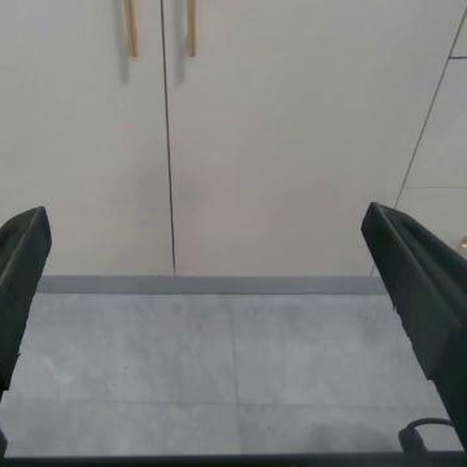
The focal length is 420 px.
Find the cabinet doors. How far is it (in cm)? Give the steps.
Position in the image: (284, 130)
Endpoints: (170, 138), (417, 138)
Size in the image = 417 - 170 = 247 px
Physical size: about 40.6 cm
Depth = focal length * physical size / size in the image = 420 * 40.6 / 247 = 69.0 cm
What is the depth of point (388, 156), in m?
0.705
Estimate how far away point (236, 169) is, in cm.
73.0
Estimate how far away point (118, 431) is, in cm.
77.2
